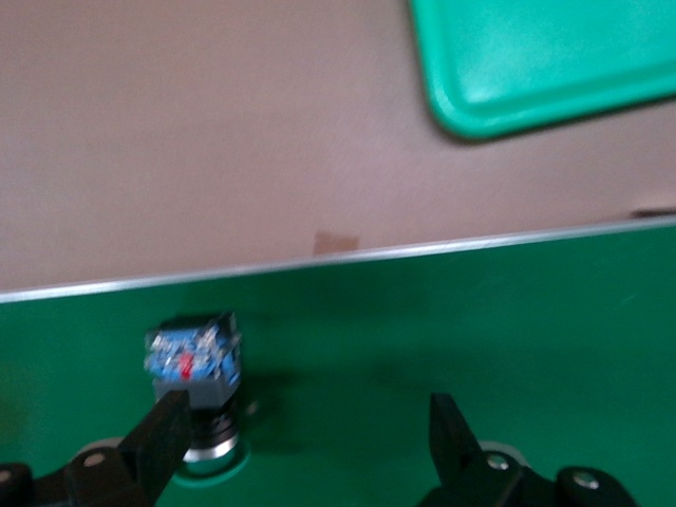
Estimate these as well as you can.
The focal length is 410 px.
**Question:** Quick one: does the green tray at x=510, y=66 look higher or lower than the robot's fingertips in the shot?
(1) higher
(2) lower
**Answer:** 1

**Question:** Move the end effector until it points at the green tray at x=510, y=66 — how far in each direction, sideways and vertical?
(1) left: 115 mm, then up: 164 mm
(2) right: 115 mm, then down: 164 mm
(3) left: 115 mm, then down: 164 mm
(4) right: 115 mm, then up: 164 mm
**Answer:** 4

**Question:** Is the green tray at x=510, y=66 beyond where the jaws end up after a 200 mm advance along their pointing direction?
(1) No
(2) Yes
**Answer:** 1

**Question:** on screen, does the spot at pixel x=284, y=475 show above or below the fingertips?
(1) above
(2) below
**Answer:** 2

